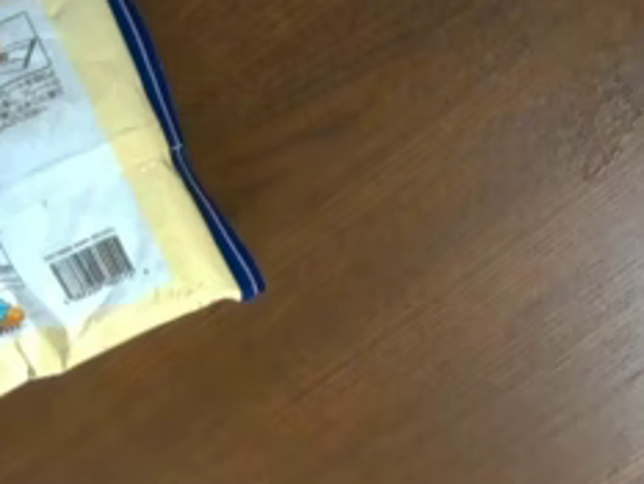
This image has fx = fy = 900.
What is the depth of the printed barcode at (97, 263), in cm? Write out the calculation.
Real size ≈ 2.4 cm
Edge pixels: (61, 282), (123, 251)
Size in pixels = √((123 - 61)² + (282 - 251)²) = 69 px
Depth = focal length · real size / size in pixels = 900 · 2.4 / 69 = 31.3 cm
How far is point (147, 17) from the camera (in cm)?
32.0
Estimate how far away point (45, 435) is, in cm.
34.8
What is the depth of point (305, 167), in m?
0.335
